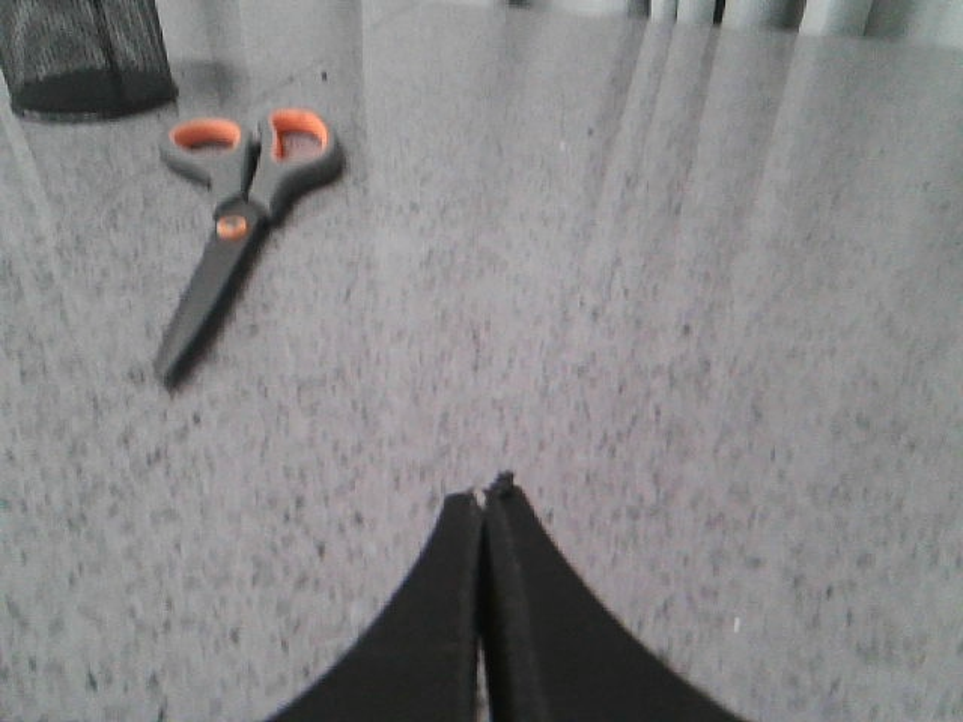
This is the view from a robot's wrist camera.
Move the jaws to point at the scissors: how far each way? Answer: Left: 91 millimetres and up: 21 millimetres.
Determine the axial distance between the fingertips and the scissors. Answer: 193 millimetres.
